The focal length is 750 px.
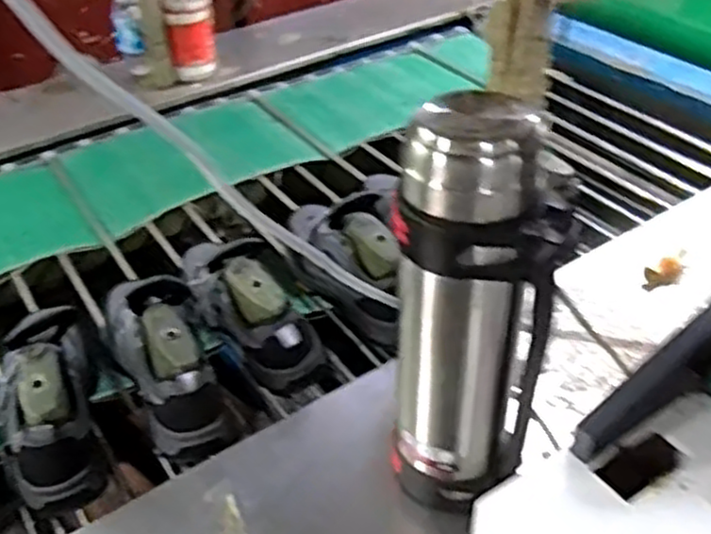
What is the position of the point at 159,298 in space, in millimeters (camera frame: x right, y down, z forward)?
(-224, 36, 861)

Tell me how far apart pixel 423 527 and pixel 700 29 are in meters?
1.31

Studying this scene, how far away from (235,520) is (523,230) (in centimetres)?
41.0

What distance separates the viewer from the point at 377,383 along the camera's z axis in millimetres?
855

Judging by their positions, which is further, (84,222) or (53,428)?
(84,222)

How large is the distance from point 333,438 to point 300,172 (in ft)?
1.94

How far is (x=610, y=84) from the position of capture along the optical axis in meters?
1.49

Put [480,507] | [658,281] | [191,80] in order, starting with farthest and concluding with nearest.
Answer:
[191,80], [658,281], [480,507]

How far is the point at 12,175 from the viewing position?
1245 millimetres

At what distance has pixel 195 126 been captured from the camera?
147.7 centimetres

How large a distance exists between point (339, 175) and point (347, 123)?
358 millimetres

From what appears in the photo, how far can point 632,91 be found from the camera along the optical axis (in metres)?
1.47

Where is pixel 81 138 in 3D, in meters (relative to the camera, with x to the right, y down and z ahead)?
(-0.483, -0.227, 1.324)

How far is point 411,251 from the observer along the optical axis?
593 millimetres

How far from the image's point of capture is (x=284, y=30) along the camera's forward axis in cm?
164.7

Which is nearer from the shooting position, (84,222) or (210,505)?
(210,505)

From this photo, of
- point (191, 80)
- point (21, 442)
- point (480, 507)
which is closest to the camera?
point (480, 507)

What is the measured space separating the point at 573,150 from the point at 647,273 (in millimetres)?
508

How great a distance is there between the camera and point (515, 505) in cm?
57.8

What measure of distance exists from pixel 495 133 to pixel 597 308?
0.50 m

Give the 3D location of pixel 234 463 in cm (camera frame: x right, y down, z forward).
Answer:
(-12.8, 20.8, 79.4)

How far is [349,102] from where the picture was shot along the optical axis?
1.62 m

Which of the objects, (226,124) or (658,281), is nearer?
(658,281)
